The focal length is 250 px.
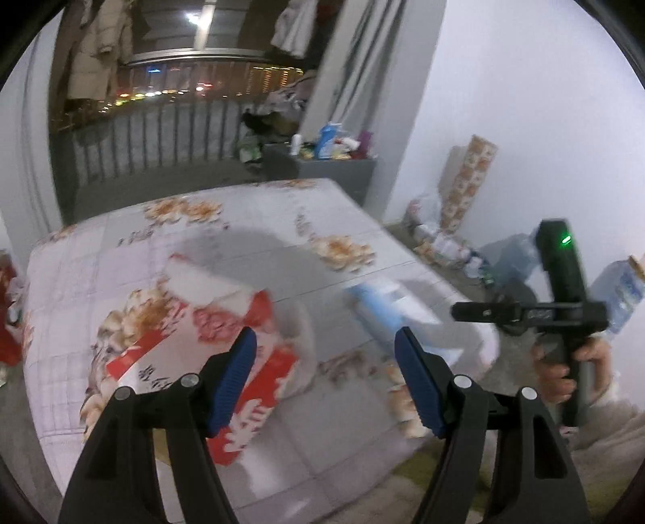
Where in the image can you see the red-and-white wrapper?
(250, 387)

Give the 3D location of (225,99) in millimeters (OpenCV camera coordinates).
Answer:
(-864, -1557, 1715)

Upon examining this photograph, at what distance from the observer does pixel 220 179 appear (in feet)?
5.632

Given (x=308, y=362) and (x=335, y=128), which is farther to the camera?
(x=335, y=128)

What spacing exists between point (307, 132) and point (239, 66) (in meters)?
1.219

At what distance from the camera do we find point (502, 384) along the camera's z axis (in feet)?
2.572

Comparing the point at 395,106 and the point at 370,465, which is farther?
the point at 395,106

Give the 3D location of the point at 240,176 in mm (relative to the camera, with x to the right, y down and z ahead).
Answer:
(-656, -776, 1821)

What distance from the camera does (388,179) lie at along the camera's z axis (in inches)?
55.69

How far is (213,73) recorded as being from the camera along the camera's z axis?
4.854 ft

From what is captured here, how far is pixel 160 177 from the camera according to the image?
1634 mm

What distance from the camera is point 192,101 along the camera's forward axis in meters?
1.566

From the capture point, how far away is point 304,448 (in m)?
0.177

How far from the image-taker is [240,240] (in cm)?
38.6

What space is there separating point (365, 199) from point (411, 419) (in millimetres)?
1546

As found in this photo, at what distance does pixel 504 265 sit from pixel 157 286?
1.668 metres

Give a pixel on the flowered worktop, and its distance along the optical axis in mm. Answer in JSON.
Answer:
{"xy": [250, 242], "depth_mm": 388}

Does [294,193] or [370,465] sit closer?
[370,465]

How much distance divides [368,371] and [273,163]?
1.181 m
